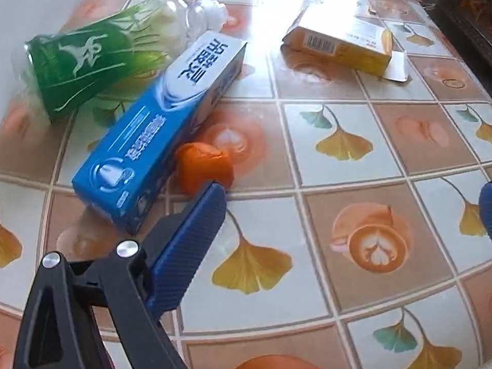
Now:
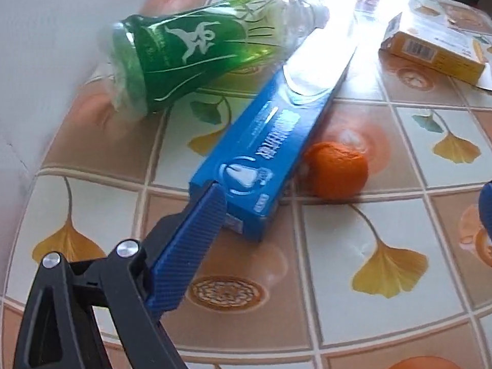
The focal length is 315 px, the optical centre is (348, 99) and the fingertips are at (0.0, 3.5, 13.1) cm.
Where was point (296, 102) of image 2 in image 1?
[170, 105]
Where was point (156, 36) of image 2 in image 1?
[50, 54]
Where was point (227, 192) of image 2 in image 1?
[97, 190]
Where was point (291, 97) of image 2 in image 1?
[166, 100]
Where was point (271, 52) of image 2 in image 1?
[159, 58]
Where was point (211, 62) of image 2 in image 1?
[99, 72]
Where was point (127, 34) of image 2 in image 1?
[29, 55]
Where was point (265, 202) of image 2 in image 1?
[125, 199]
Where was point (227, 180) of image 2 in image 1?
[98, 179]
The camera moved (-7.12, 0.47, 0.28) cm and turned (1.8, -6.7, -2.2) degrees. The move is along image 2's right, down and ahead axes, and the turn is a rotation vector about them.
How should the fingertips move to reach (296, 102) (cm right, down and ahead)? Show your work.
Same point in image 1: (170, 105)
Lens distortion: too large to triangulate
Depth ≈ 21.4 cm
Right of the camera = (x − centre x) × depth / focal length = (296 − 348) × 21.4 / 315 = -3.5 cm
Down from the camera = (y − centre y) × depth / focal length = (102 − 99) × 21.4 / 315 = 0.2 cm
Offset = (right, down, depth) − fingertips = (-3.5, 0.2, 21.4) − (0.0, 3.5, 13.1) = (-3.5, -3.3, 8.3) cm
Is that point where the fingertips would close? no
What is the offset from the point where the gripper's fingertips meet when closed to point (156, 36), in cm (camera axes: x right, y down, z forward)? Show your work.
Same point in image 1: (50, 54)
Lens distortion: too large to triangulate
Depth ≈ 16.7 cm
Right of the camera ≈ -11.9 cm
Down from the camera ≈ -3.9 cm
Offset = (right, down, depth) − fingertips = (-11.9, -3.9, 16.7) − (0.0, 3.5, 13.1) = (-11.9, -7.4, 3.6) cm
Is that point where the fingertips would close? no
